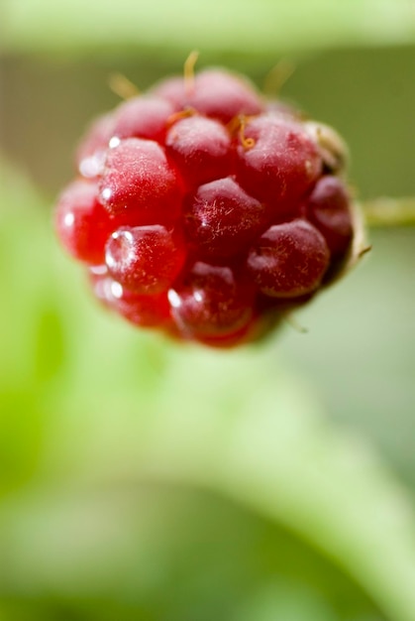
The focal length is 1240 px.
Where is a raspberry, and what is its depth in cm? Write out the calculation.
Position in the image: (207, 208)
Opposite edges: (58, 205), (353, 214)
Size in pixels = √((353 - 58)² + (214 - 205)²) = 295 px
True size ≈ 1.5 cm
Depth = focal length · true size / size in pixels = 1240 · 1.5 / 295 = 6.3 cm
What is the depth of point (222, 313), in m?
0.06
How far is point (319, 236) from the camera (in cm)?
6.3
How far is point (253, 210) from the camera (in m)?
0.06
